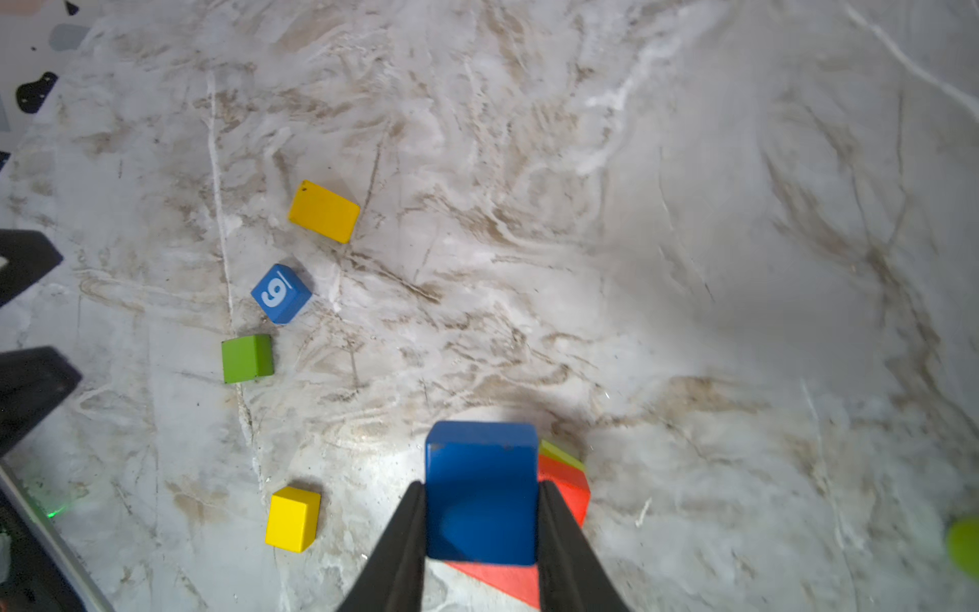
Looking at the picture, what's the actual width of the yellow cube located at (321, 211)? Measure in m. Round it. 0.03 m
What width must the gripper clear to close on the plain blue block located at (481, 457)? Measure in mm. 28 mm
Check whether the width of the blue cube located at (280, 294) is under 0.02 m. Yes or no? no
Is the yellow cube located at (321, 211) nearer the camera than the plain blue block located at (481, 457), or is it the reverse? the plain blue block
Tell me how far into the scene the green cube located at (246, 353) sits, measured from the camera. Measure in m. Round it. 0.25 m
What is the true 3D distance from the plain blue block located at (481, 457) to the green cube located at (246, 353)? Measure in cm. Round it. 24 cm
